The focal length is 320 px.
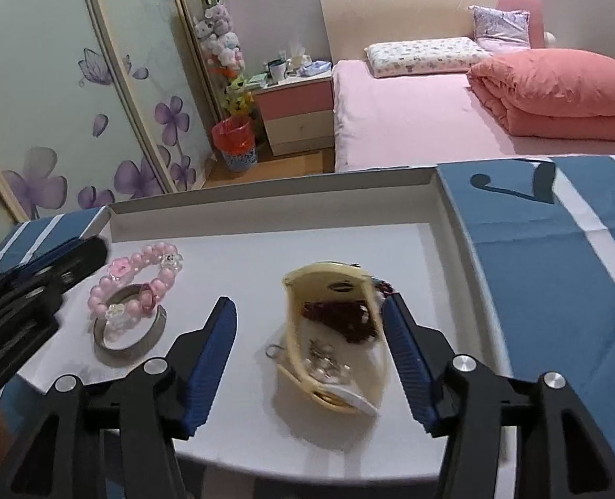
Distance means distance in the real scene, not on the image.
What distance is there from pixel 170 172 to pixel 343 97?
3.166 ft

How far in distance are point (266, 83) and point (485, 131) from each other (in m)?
1.29

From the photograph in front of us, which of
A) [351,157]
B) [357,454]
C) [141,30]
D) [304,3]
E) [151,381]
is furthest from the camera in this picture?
[304,3]

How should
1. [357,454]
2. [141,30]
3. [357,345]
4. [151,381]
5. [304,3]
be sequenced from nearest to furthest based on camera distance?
[151,381] → [357,454] → [357,345] → [141,30] → [304,3]

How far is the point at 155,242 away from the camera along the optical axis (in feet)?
0.94

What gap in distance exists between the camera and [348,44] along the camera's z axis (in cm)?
166.8

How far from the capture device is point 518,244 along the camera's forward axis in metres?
0.20

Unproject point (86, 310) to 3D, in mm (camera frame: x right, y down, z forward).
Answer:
(-197, 59, 238)

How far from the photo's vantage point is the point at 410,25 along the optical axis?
5.014 feet

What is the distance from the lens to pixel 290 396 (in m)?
0.16

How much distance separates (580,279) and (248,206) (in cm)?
26.6

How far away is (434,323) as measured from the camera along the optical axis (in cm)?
17.4

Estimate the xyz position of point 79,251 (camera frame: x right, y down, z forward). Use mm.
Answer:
(-124, 4, 145)

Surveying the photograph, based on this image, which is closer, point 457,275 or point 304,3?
point 457,275

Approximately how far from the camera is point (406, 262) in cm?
21.2

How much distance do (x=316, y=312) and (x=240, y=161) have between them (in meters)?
1.82

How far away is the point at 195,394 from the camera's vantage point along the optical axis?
75 mm

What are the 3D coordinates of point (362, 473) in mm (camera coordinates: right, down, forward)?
(25, 105, 123)

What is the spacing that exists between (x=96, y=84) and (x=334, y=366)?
1466 mm

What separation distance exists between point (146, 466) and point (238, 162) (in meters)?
1.95

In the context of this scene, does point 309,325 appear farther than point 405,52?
No

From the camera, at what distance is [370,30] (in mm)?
1590

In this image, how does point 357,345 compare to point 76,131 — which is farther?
point 76,131
